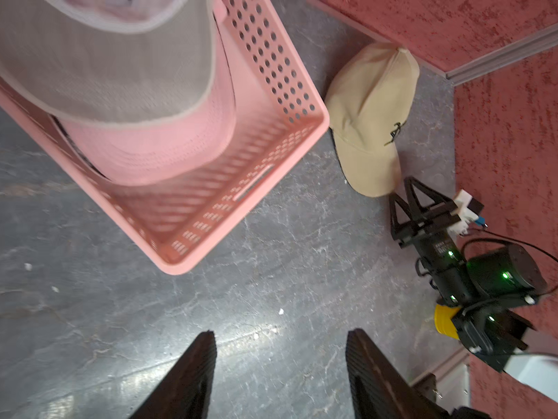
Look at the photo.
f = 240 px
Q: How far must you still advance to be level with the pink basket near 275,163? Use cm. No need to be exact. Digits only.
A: 21
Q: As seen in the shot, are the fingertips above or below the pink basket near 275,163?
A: below
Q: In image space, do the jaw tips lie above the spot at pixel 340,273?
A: no
